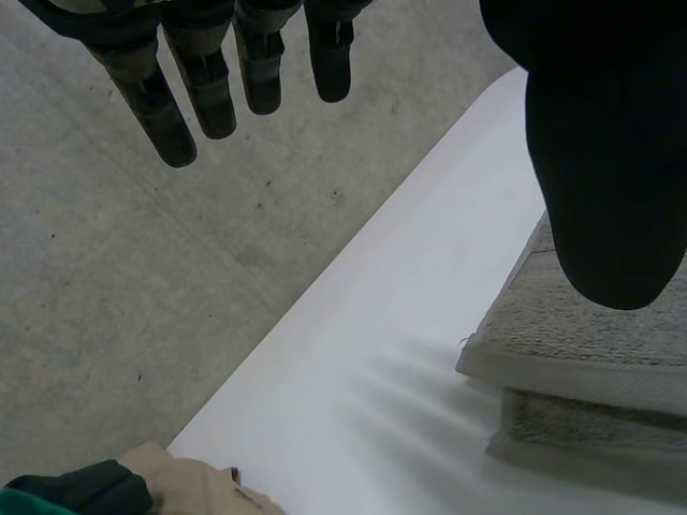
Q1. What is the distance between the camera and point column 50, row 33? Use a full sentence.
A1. The scene depth at point column 50, row 33 is 56.8 centimetres.

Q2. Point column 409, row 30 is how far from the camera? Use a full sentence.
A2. In camera coordinates, point column 409, row 30 has a depth of 80.2 centimetres.

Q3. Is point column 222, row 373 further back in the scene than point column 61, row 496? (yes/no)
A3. yes

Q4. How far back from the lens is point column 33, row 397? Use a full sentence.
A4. Seen from the camera, point column 33, row 397 lies at a depth of 55.4 centimetres.

